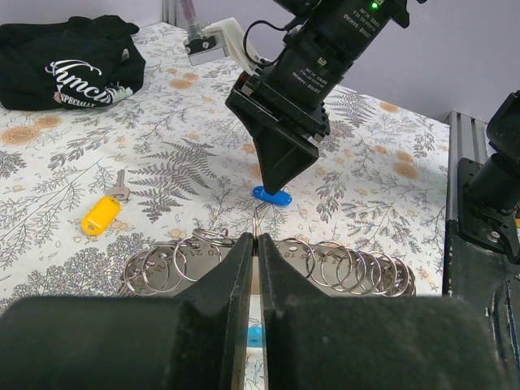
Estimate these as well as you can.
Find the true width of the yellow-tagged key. roughly 2.1 cm
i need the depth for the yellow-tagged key roughly 31.2 cm
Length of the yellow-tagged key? roughly 4.5 cm
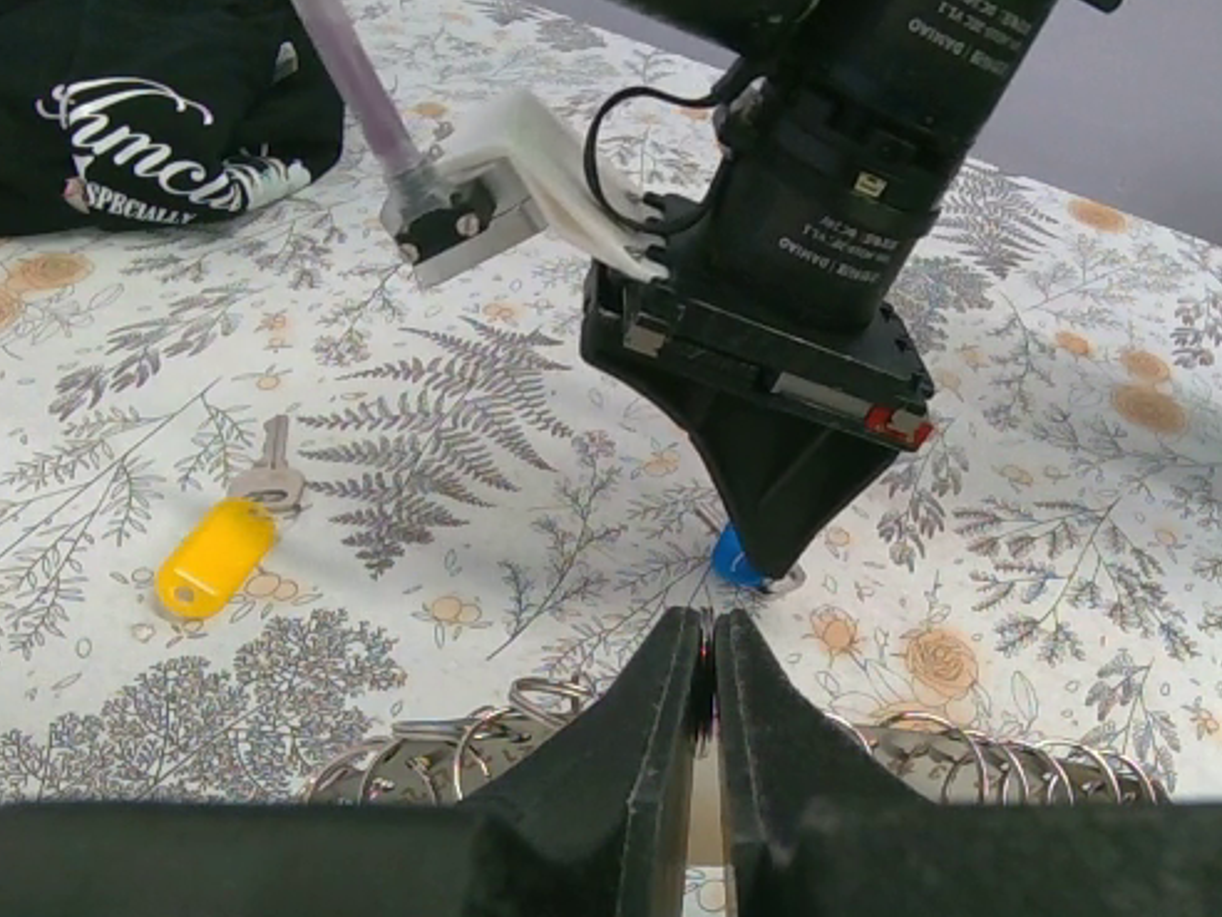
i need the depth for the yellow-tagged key roughly 30.6 cm
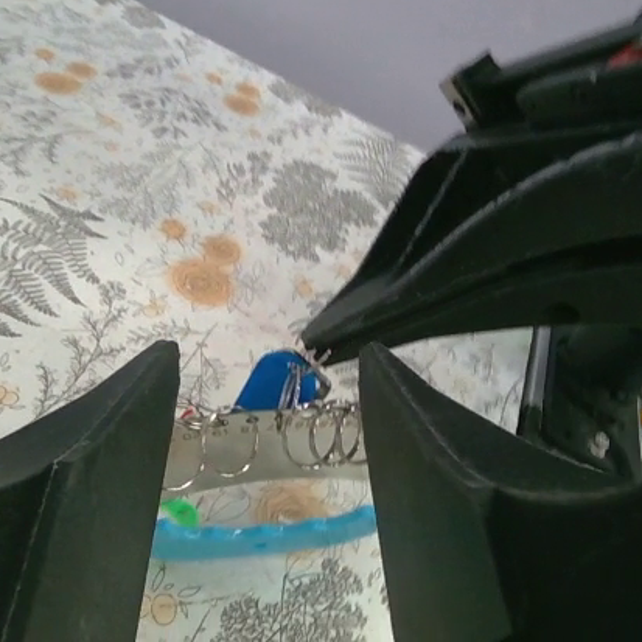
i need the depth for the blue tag roughly 20.1 cm
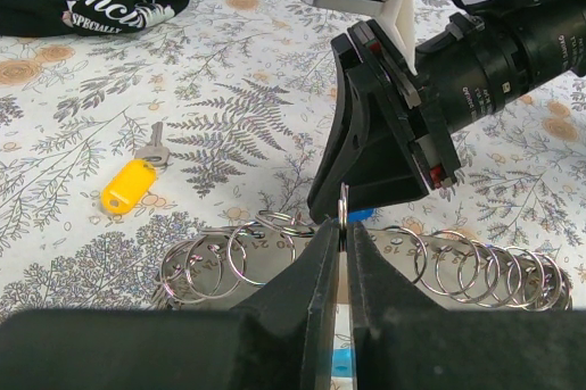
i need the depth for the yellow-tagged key roughly 30.6 cm
